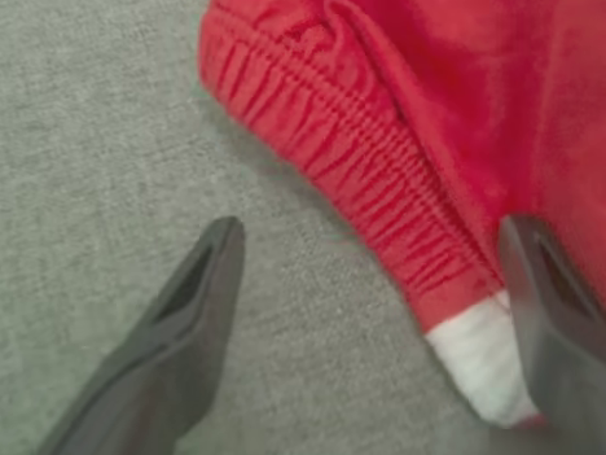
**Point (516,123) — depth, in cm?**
approx. 10.4 cm

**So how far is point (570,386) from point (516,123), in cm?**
approx. 4.8 cm

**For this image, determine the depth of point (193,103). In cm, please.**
approx. 13.6 cm

